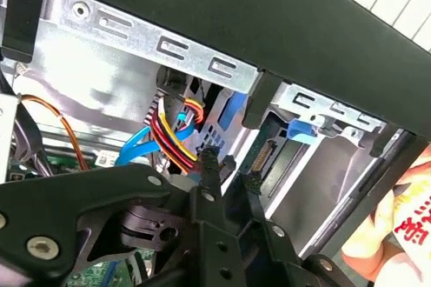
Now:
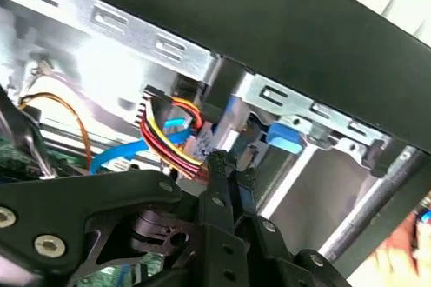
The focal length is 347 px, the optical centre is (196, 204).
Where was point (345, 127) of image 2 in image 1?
[355, 119]
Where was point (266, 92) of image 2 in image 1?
[298, 98]
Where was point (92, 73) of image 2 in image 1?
[70, 69]
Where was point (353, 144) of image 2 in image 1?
[354, 131]
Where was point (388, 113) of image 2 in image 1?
[389, 105]
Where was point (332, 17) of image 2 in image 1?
[357, 32]
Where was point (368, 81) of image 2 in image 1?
[378, 81]
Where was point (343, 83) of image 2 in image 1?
[359, 84]
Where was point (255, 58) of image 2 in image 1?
[295, 71]
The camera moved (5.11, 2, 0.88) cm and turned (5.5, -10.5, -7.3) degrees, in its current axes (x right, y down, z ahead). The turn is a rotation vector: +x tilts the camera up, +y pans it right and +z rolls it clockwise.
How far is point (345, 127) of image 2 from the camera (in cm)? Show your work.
Same point in image 1: (355, 119)
Lens distortion: small
With the camera's turn undone = (355, 119) rotated by (-5.5, 10.5, 7.3) degrees = (445, 173)
Shift in x = 445 - 345 = 100 px
Pixels from centre = 445 - 196 = 249 px
Depth = (focal length * move right - pixels from centre * move ahead) / shift = (347 * 5.11 - 249 * 0.88) / 100 = (1773.17 - 219.12) / 100 = 1554.05 / 100 = 15.5 cm
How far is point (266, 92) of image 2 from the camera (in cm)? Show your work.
Same point in image 1: (298, 98)
Lens distortion: small
With the camera's turn undone = (298, 98) rotated by (-5.5, 10.5, 7.3) degrees = (380, 145)
Shift in x = 380 - 266 = 114 px
Pixels from centre = 380 - 196 = 184 px
Depth = (focal length * move right - pixels from centre * move ahead) / shift = (347 * 5.11 - 184 * 0.88) / 114 = (1773.17 - 161.92) / 114 = 1611.25 / 114 = 14.1 cm
